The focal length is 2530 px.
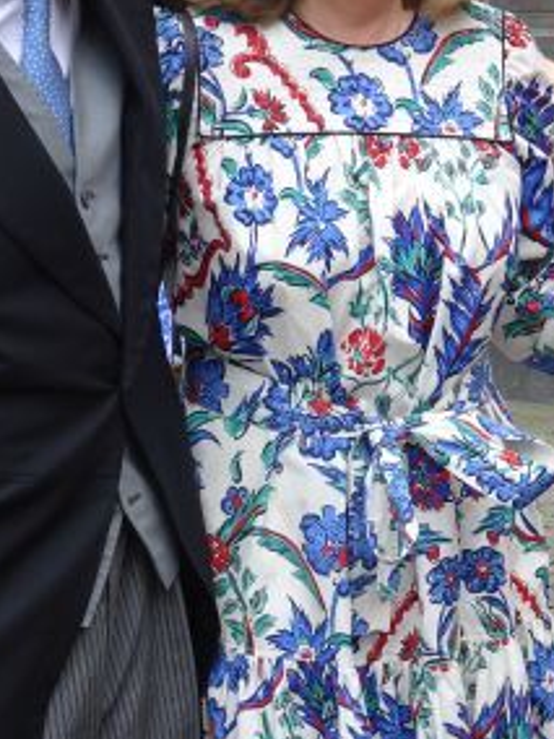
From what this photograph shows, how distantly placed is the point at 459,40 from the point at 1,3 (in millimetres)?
731

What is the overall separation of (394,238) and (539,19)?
24.2 ft

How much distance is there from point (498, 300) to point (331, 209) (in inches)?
10.5

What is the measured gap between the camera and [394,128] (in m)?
3.16

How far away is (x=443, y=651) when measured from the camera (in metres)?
3.14

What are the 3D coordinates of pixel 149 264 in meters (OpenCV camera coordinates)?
(-0.14, -0.12, 2.85)

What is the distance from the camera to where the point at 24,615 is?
2723 millimetres

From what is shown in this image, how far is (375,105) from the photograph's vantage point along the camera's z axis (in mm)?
3171

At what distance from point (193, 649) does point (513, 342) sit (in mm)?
657

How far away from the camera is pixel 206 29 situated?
3.21m

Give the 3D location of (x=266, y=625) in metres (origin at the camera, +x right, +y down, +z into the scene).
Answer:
(-0.01, 0.31, 3.10)

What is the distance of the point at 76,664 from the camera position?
9.23 feet

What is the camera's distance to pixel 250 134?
10.3 ft

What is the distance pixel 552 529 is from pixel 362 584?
460 cm

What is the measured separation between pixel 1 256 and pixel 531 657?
0.96 meters

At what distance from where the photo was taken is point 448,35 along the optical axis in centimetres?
328

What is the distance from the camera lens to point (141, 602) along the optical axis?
9.56ft

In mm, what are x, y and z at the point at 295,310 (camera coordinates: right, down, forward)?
(22, -72, 3101)
